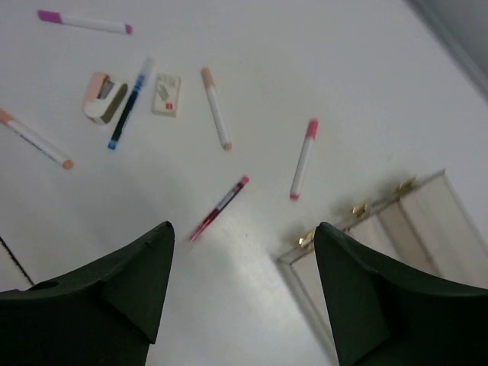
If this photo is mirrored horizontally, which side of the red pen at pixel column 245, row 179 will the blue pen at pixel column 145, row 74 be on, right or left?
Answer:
right
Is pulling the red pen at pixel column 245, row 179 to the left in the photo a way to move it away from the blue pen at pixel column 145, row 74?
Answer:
no
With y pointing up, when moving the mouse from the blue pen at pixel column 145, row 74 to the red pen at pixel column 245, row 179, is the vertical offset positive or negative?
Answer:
negative
